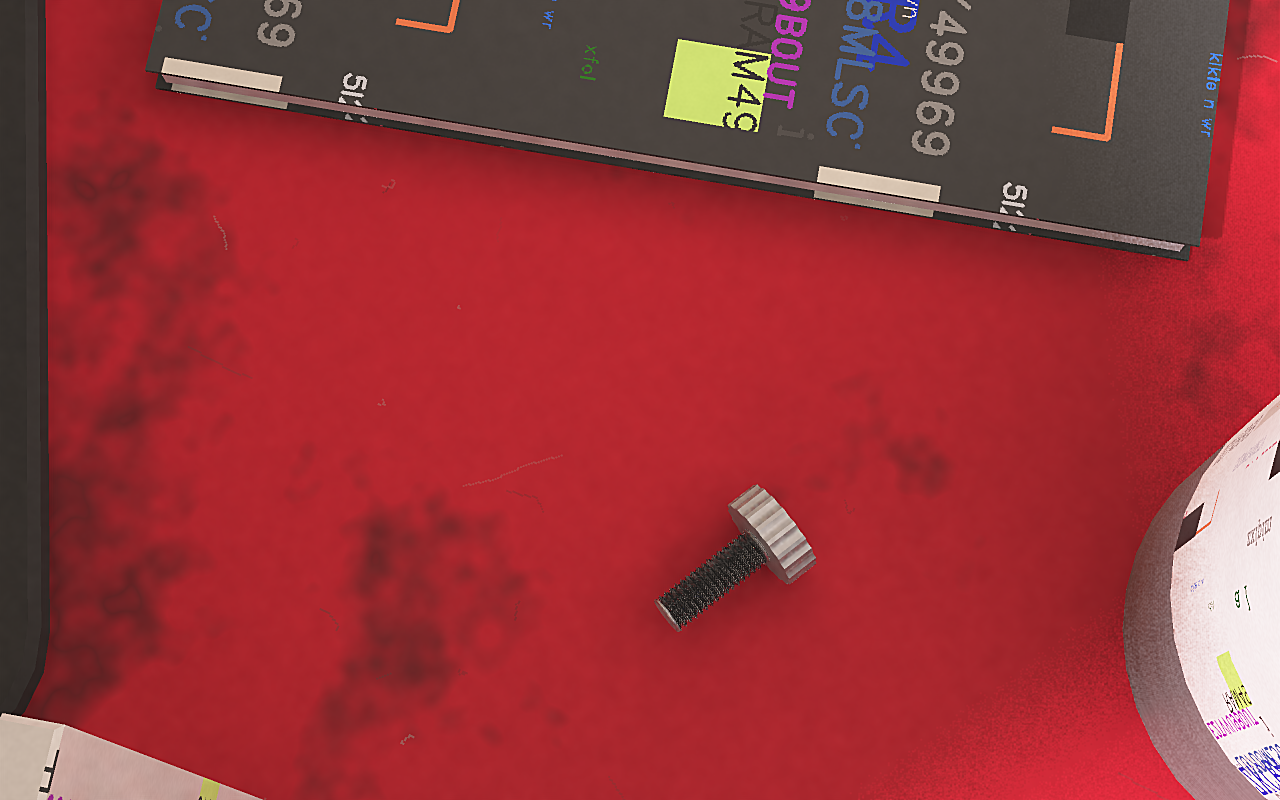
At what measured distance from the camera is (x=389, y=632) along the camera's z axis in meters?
0.415

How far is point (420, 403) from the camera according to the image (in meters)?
0.426

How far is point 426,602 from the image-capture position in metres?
0.416

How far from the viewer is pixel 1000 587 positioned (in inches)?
16.38

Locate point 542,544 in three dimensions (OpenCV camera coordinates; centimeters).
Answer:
(-1.9, 2.8, 41.9)

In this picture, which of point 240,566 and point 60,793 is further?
point 240,566

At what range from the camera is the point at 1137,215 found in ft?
1.392

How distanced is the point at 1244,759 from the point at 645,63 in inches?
7.04

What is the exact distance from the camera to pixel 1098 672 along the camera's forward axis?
16.22 inches

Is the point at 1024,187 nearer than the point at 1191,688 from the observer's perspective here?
No

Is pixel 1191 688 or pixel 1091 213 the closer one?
pixel 1191 688

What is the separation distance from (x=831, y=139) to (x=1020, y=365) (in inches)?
2.32

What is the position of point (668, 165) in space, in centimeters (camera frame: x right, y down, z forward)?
(0.6, -4.8, 43.7)

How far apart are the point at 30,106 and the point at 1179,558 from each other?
0.241 meters

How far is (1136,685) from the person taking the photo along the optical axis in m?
0.407

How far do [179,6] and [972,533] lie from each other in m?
0.192

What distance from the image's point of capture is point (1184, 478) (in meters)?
0.421

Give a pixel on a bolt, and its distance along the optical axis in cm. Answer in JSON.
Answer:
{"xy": [741, 557], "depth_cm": 40.5}
